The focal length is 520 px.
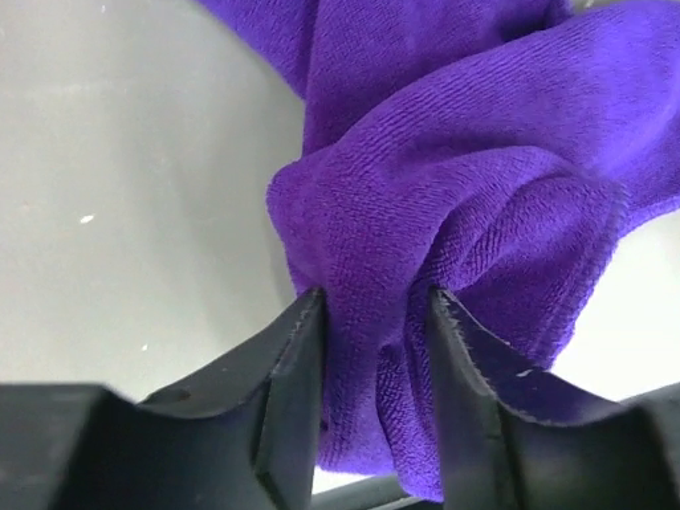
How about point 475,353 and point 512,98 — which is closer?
point 475,353

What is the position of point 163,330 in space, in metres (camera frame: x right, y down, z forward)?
(-0.064, 0.027, 0.195)

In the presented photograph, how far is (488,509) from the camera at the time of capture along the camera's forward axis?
0.066m

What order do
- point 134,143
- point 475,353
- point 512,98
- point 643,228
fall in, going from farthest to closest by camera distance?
1. point 643,228
2. point 134,143
3. point 512,98
4. point 475,353

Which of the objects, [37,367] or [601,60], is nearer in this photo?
[601,60]

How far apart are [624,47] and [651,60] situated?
15mm

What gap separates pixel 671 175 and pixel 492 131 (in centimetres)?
11.1

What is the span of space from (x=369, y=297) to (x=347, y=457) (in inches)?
1.96

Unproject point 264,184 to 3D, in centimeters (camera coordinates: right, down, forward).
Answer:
(-2.6, -2.5, 18.3)

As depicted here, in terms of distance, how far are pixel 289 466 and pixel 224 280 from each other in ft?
0.359

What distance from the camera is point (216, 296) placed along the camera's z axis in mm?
194

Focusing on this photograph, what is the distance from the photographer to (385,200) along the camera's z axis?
123 mm

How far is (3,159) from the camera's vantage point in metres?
0.162

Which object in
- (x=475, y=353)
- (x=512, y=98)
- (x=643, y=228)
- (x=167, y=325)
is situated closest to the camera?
(x=475, y=353)

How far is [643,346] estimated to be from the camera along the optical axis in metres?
0.256

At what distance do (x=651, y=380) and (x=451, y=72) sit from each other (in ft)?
0.720

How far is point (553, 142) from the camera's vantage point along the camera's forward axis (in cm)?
15.9

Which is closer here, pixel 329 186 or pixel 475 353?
pixel 475 353

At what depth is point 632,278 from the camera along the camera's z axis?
0.783ft

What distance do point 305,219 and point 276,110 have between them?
6.0 centimetres

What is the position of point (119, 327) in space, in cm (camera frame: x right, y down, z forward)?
(-7.8, 2.6, 19.0)

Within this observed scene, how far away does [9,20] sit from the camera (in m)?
0.150

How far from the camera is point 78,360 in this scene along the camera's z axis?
0.628ft
